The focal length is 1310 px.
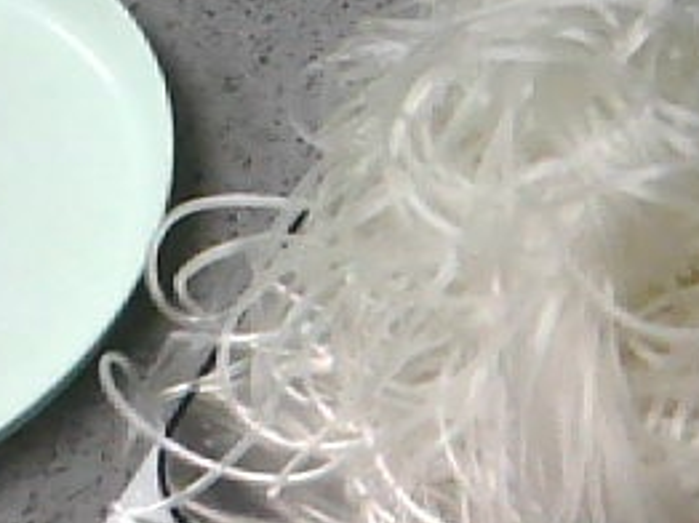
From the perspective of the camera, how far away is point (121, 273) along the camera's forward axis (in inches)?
12.87

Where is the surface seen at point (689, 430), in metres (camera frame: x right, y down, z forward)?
(0.058, 0.029, 0.219)

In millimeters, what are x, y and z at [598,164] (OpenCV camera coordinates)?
(40, -16, 211)

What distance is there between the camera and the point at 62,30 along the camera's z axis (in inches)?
14.98

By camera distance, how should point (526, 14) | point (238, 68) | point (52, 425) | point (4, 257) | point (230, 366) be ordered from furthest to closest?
point (238, 68)
point (4, 257)
point (52, 425)
point (230, 366)
point (526, 14)

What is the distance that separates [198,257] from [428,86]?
0.120m

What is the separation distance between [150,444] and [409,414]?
0.102m

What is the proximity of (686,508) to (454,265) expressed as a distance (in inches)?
2.33

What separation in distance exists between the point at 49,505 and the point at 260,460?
63 mm

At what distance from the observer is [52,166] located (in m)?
0.361

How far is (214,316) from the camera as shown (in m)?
0.338

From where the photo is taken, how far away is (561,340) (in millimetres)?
211

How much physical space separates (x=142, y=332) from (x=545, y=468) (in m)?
0.148

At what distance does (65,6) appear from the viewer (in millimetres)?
380

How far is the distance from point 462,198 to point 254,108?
157 millimetres

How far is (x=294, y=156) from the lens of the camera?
0.366m

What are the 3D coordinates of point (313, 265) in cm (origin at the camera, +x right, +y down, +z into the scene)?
(-0.7, 0.1, 26.9)

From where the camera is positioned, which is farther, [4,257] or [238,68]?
[238,68]

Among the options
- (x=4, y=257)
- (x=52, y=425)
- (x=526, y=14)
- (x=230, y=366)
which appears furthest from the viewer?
(x=4, y=257)

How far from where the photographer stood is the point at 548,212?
0.214 meters

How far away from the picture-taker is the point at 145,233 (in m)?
0.329

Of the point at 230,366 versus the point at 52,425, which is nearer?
the point at 230,366
